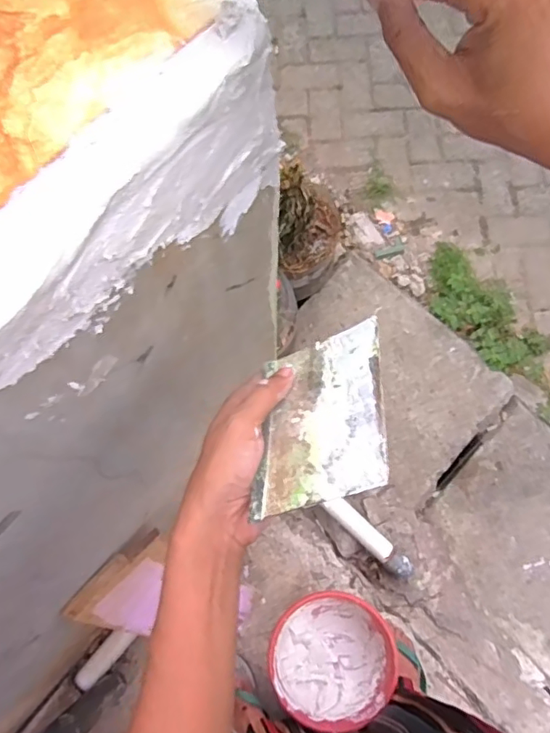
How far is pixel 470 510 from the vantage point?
1.304 metres

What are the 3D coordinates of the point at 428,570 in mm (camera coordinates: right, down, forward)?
(350, 465, 1250)

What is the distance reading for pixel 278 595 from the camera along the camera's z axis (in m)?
1.154

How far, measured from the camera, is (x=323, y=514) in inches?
50.30

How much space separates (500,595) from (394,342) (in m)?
0.635

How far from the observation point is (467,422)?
132.7cm

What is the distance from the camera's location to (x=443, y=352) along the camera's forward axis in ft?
4.504

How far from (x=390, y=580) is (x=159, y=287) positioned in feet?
3.583

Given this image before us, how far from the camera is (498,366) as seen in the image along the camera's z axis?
4.471 feet

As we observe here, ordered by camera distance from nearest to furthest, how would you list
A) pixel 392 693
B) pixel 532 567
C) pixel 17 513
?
pixel 17 513, pixel 392 693, pixel 532 567

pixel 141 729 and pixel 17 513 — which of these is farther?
pixel 17 513

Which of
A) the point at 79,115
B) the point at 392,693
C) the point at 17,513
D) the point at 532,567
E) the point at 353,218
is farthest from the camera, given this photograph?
the point at 353,218

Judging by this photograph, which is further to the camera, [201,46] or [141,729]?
[141,729]

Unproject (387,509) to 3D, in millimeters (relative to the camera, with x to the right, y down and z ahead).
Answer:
(257, 329, 1255)

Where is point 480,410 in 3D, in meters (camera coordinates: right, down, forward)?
(0.504, 0.107, 1.340)

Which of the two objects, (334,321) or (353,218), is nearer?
(334,321)

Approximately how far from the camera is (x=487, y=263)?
1577mm

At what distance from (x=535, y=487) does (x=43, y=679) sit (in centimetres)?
112.6

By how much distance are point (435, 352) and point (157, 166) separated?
1.211 m

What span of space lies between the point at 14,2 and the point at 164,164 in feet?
0.336

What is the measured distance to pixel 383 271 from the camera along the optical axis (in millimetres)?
1538

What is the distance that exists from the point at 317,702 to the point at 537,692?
51.3 centimetres

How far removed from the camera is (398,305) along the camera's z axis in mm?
1406
